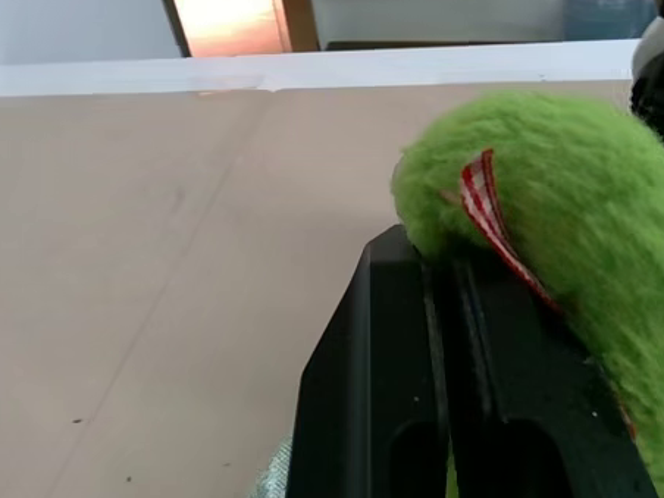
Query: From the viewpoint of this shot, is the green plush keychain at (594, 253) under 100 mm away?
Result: Yes.
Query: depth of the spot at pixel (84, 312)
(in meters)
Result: 0.386 m.
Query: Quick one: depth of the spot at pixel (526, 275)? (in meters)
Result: 0.069 m.
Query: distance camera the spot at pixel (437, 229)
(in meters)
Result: 0.075 m.
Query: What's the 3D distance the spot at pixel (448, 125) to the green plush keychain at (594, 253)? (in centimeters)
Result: 2.6 cm.
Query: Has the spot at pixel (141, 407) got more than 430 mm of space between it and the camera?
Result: No.
